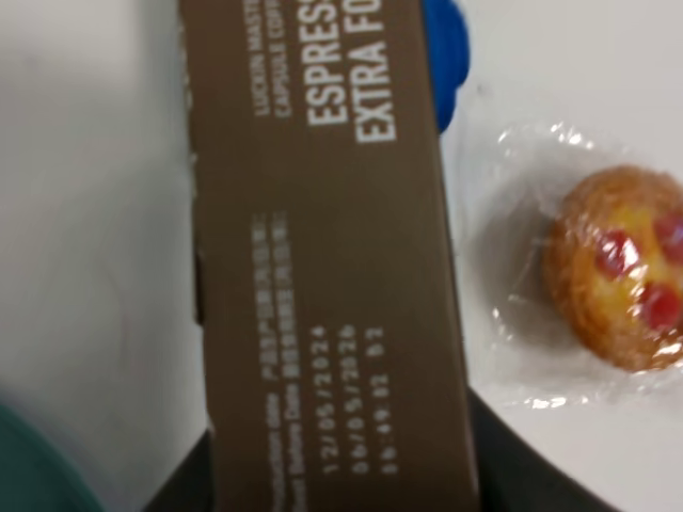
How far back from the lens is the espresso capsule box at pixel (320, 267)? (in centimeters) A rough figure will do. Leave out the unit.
8

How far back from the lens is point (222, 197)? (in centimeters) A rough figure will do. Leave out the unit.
8

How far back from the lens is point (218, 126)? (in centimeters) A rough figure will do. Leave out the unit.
8

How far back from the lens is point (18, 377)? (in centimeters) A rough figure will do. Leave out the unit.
16

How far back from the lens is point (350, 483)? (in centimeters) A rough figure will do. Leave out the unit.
8

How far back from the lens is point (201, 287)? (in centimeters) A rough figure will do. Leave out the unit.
8

